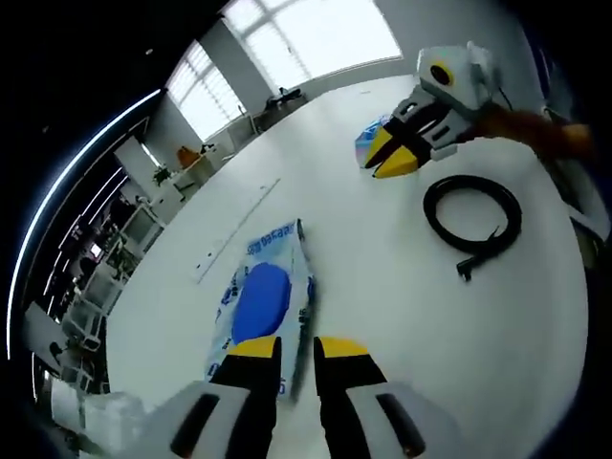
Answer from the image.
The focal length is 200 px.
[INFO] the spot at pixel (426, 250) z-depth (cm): 18.1
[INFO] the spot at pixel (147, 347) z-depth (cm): 28.5
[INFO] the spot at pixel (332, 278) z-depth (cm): 21.5
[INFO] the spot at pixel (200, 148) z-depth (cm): 411.4
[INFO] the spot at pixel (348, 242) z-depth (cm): 23.8
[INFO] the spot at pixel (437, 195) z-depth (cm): 20.9
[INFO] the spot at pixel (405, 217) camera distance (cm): 22.0
